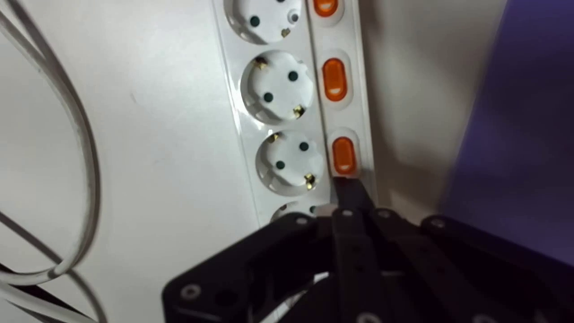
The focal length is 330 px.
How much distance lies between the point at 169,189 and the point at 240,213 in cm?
5.5

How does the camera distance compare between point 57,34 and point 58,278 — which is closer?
point 57,34

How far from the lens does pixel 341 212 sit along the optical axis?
0.422 feet

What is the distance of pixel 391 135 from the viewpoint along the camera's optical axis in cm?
21.5

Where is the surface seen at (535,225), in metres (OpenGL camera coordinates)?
(0.166, -0.042, -0.222)

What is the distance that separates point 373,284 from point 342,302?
0.012 metres

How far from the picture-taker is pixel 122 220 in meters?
0.254

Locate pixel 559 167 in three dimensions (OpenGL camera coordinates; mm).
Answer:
(172, -2, -209)

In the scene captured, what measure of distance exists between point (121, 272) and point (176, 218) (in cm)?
7.3

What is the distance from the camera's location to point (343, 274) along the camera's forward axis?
0.284 ft

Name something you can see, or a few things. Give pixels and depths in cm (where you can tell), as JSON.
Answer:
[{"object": "extension cord", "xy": [300, 127]}, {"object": "likely switch", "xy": [344, 155], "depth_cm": 18.4}]

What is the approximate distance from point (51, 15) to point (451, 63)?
10.04 inches

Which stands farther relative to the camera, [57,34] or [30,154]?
[30,154]

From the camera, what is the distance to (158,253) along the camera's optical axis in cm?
26.0

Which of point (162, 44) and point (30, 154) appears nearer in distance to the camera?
point (162, 44)

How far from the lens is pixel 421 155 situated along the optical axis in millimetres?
217

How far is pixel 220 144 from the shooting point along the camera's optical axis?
0.748 feet

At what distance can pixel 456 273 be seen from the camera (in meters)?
0.088
